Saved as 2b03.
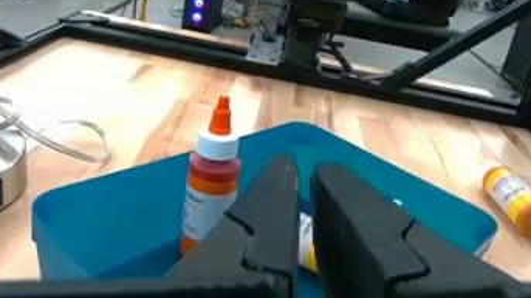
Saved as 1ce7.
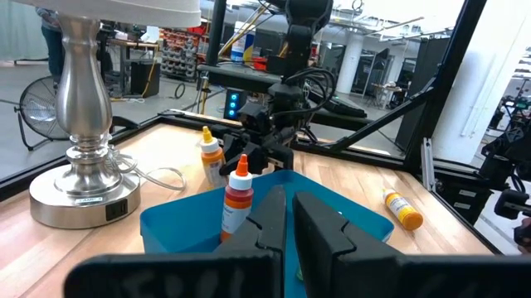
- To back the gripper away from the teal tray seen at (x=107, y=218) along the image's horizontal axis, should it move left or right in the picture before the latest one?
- Right.
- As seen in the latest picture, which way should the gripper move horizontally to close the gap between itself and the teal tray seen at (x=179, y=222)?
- Left.
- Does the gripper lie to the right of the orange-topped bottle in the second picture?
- Yes.
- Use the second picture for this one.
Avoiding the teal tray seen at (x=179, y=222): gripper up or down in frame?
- Up.
